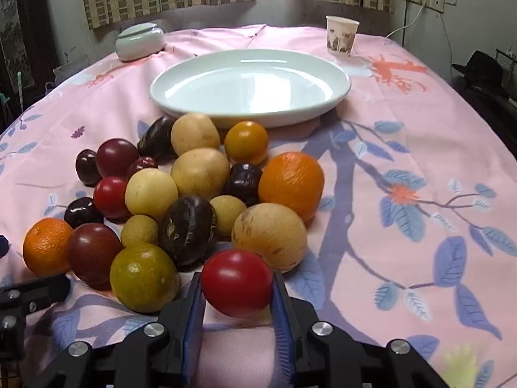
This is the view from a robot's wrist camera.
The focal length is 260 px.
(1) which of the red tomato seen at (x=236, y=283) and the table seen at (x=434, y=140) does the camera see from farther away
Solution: The table
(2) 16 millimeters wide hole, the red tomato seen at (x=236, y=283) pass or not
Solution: No
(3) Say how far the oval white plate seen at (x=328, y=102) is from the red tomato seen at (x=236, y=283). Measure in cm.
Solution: Approx. 20.5 centimeters
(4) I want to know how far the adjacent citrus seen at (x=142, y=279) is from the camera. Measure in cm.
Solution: Approx. 12.0 centimeters
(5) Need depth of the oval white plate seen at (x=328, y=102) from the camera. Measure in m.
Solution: Approx. 0.227 meters
